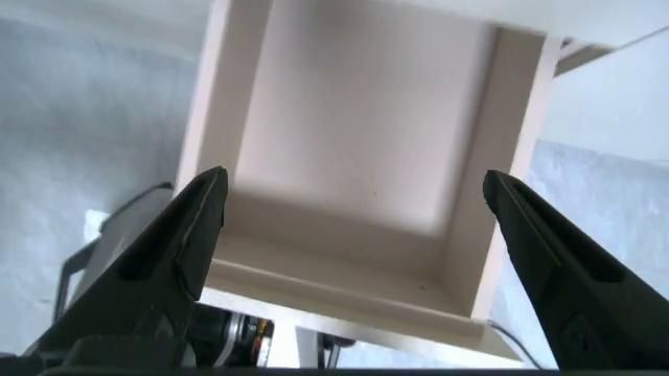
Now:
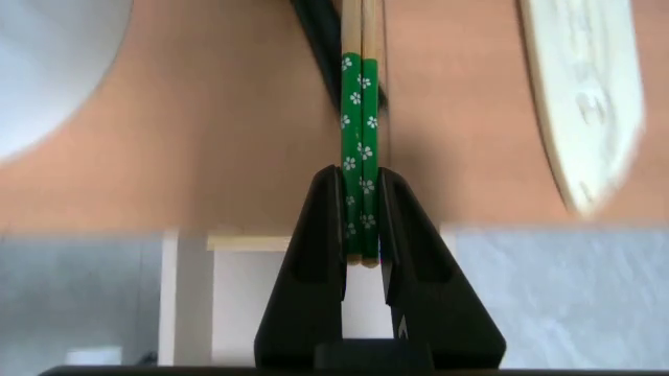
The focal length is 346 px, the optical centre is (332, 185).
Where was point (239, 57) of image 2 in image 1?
out of view
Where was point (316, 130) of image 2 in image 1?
out of view
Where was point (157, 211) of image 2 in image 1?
out of view
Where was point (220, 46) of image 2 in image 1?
out of view
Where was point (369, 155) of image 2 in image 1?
out of view
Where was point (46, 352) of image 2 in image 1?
[70, 170]
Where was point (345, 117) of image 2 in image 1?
out of view
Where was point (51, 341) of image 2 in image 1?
[76, 161]
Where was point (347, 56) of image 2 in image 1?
out of view
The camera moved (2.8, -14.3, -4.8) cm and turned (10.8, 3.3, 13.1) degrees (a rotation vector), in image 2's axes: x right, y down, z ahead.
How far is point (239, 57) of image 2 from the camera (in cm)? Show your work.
In image 1: out of view, so can't triangulate
Depth ≈ 15.9 cm
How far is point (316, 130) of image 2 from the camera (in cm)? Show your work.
In image 1: out of view, so can't triangulate
Depth ≈ 15.6 cm
